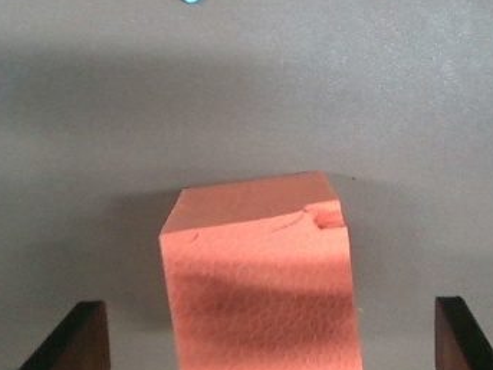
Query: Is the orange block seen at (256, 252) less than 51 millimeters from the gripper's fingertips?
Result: Yes
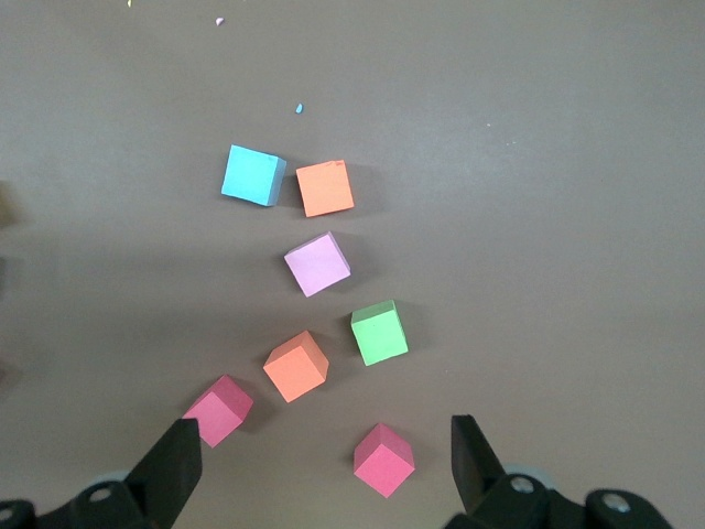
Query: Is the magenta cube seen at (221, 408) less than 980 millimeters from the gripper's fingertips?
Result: Yes
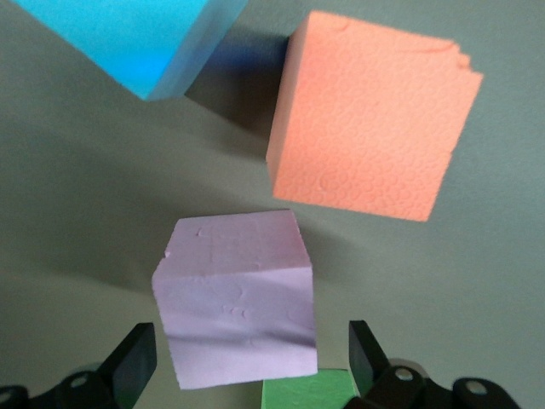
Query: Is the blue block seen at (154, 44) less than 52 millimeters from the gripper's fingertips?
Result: No
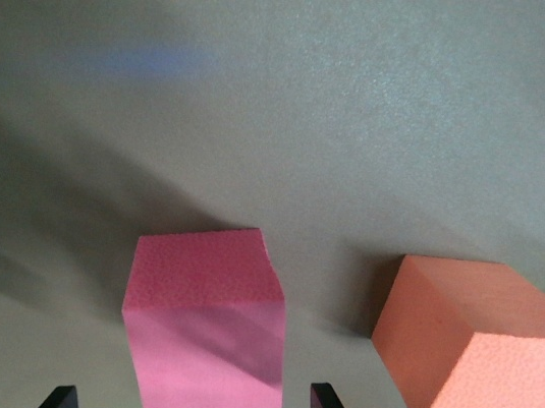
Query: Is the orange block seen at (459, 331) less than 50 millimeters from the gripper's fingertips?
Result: No
